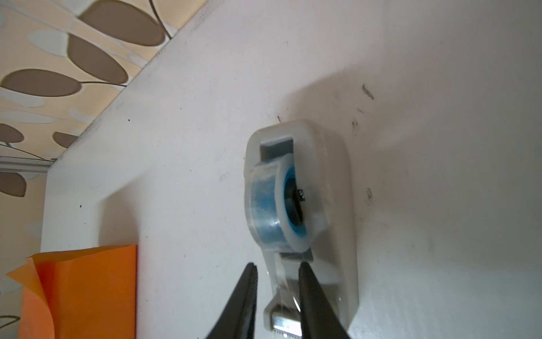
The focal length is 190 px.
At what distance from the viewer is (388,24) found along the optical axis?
0.429 ft

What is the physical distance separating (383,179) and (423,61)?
0.073m

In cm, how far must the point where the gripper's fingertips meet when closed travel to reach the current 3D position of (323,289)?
3.4

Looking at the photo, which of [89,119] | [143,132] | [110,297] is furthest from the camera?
[89,119]

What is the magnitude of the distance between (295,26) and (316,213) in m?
0.157

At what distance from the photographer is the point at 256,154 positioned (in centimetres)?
11.5

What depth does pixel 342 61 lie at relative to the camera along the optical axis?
0.144 metres

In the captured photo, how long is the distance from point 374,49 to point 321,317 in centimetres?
15.2

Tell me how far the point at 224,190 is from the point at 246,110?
0.259 ft

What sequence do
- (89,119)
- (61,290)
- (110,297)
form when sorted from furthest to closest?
1. (89,119)
2. (110,297)
3. (61,290)

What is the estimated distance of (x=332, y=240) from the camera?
9.9cm

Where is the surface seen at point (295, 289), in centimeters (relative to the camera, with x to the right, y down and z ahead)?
(1.1, 7.1, 11.5)

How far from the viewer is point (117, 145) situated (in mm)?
339

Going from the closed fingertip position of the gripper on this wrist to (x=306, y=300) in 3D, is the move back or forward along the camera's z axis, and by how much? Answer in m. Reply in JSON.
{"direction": "back", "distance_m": 0.025}

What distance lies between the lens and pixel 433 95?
11.4 centimetres

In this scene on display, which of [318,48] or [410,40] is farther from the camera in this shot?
[318,48]

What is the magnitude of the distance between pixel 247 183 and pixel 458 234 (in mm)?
116

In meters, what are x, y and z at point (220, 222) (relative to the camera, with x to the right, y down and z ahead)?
(-0.057, 0.054, 0.191)

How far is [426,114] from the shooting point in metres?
0.115

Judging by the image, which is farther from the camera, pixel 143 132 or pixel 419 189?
pixel 143 132

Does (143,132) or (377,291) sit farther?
(143,132)

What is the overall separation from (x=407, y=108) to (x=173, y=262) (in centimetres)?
26.9

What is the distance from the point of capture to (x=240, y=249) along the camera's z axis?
0.175m

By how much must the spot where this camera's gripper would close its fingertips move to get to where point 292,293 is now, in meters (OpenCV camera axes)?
(0.010, 0.023, 0.021)

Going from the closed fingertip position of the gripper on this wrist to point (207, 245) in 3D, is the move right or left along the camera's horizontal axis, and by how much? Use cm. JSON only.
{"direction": "left", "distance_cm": 7.2}

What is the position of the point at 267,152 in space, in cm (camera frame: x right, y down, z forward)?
(-0.6, -0.7, 11.4)

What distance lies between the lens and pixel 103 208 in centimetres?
33.8
